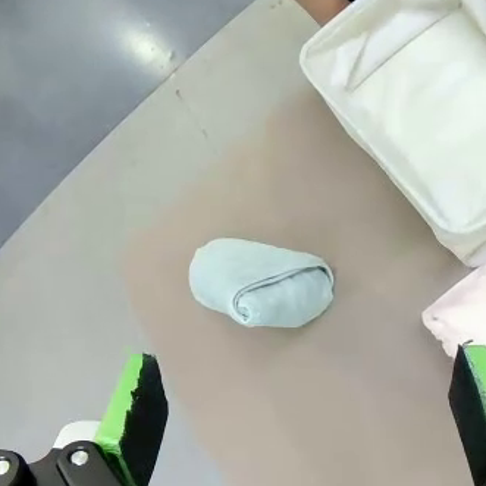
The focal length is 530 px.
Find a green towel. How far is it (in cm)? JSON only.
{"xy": [263, 284], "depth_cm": 52.9}
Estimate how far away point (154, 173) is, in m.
1.893
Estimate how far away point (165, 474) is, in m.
1.604
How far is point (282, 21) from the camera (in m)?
1.840
